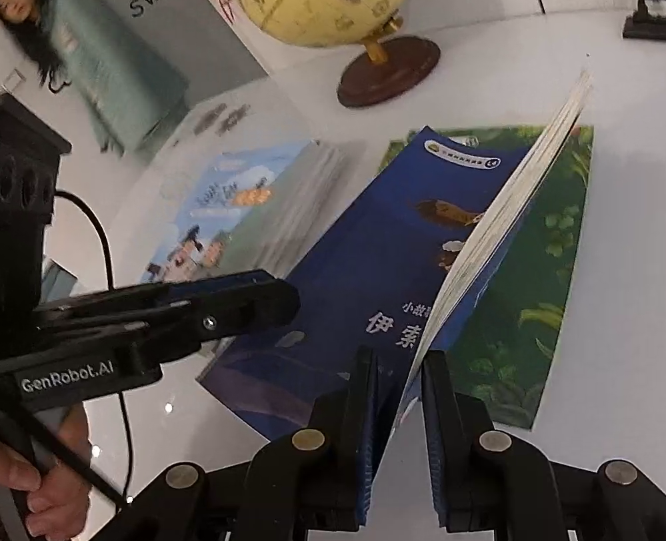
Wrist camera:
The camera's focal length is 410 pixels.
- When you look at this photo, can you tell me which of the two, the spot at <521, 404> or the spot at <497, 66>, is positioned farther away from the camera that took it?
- the spot at <497, 66>
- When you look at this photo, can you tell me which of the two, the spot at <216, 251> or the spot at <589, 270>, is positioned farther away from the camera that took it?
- the spot at <216, 251>
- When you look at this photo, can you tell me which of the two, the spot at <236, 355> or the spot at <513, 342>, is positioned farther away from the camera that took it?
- the spot at <513, 342>
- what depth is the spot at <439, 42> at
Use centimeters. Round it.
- 45 centimetres
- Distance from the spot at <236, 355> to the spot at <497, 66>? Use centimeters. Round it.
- 38 centimetres
